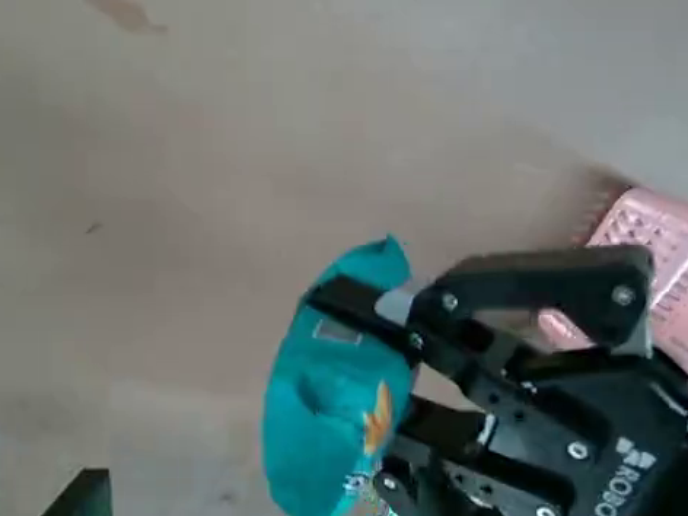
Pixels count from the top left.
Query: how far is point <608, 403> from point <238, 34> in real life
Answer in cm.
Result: ~46.5 centimeters
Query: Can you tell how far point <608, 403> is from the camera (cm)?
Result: ~17.7 centimeters
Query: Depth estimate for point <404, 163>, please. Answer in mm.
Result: ~645 millimeters
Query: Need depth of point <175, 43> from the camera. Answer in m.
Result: ~0.511 meters
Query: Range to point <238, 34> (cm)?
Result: ~52.6 centimeters
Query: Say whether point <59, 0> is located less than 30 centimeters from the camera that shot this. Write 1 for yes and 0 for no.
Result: 0
